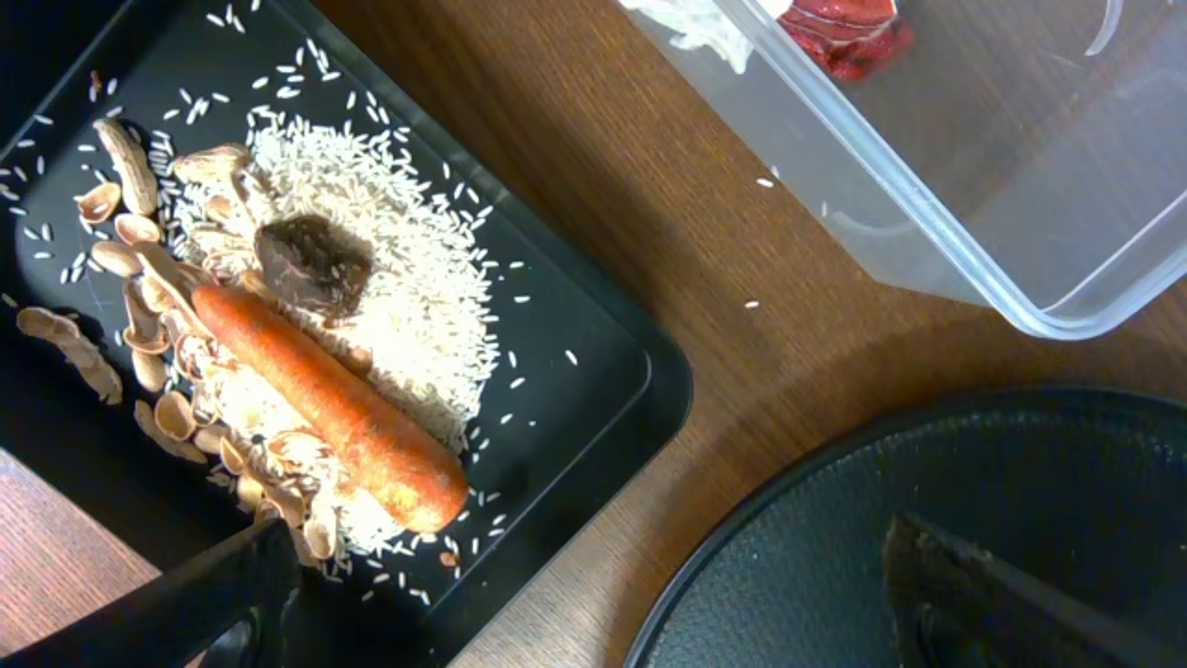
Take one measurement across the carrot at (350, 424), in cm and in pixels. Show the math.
Real size: about 13.1 cm
Endpoints: (193, 291), (457, 514)
Apparent size = sqrt((457 - 193)^2 + (514 - 291)^2) = 346 px
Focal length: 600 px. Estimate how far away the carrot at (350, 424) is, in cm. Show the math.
Distance = focal length * real size / apparent size = 600 * 13.1 / 346 = 22.7 cm
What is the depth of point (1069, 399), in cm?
25.4
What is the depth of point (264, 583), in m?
0.09
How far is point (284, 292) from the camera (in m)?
0.22
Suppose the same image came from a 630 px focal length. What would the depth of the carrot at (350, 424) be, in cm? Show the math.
Distance = focal length * real size / apparent size = 630 * 13.1 / 346 = 23.9 cm
